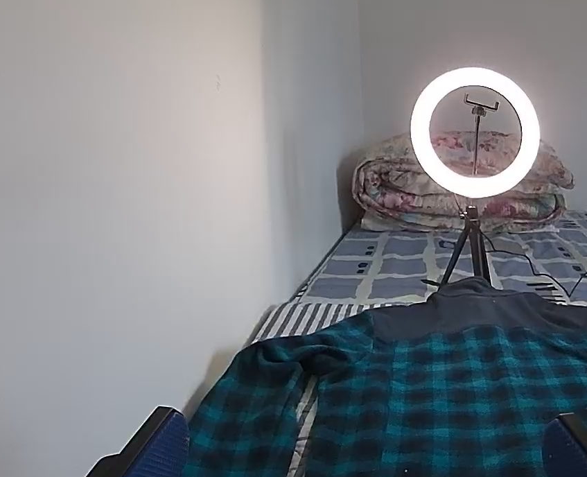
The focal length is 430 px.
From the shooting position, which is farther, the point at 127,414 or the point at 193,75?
the point at 193,75

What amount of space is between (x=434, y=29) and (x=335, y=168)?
870 millimetres

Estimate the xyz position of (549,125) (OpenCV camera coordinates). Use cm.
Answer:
(110.4, -54.4, 161.1)

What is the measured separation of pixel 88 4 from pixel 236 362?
0.51 m

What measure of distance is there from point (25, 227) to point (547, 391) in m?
0.65

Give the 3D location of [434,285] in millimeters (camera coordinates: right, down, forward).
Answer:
(327, 105, 950)

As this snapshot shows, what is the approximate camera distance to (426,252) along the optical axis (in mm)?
1204

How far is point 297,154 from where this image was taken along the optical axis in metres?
1.04

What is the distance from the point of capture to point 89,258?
410mm

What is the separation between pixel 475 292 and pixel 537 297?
0.13 meters

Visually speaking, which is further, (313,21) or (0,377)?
(313,21)

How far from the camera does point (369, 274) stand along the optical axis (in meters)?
1.07

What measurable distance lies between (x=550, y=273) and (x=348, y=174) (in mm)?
826

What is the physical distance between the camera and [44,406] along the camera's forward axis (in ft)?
1.08

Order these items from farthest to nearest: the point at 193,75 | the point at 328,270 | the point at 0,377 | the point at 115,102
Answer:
the point at 328,270
the point at 193,75
the point at 115,102
the point at 0,377

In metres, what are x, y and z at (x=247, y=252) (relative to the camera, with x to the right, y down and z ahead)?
(-0.084, 0.023, 0.774)

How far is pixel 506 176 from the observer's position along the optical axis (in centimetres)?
79.0

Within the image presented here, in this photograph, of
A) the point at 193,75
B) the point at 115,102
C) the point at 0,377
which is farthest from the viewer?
the point at 193,75

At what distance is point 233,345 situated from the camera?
703 mm

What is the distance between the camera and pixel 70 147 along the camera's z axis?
0.38m

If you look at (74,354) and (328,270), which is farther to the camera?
(328,270)

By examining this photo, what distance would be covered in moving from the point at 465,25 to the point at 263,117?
130.8 centimetres

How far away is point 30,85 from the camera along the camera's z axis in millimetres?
320
